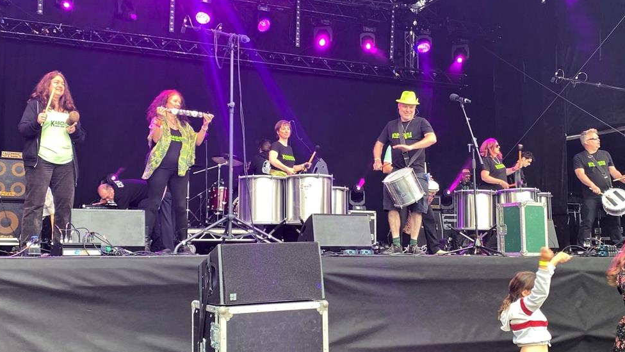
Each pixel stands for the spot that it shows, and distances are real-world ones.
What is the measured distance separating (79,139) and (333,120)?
7917 mm

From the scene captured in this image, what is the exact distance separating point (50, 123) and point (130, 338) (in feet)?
8.60

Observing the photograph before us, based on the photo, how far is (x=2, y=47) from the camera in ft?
35.5

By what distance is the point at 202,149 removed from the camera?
39.9 ft

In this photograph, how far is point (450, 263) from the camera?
485 cm

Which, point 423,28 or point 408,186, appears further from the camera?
point 423,28

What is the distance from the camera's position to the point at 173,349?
4.06 meters

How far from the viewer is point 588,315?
525 centimetres

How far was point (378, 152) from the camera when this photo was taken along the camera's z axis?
282 inches

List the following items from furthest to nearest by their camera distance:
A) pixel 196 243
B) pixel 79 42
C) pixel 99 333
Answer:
pixel 79 42
pixel 196 243
pixel 99 333

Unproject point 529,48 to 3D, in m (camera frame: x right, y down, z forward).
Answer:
(4.53, -2.65, 12.77)

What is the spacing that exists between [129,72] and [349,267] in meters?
8.62

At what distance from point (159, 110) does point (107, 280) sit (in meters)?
2.61

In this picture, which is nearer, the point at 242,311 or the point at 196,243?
the point at 242,311

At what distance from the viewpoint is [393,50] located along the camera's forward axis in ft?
42.7

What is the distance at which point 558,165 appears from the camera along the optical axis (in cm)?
1178

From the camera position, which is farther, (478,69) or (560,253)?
(478,69)

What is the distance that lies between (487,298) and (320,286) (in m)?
2.10

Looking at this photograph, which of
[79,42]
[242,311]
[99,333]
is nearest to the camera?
[242,311]

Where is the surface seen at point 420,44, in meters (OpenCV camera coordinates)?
(2.30, -2.80, 13.11)

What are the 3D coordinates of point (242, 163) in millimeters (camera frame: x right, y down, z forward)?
(-1241, -227, 10903)

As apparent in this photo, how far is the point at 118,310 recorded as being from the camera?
13.0 ft

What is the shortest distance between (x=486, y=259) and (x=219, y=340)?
269 centimetres
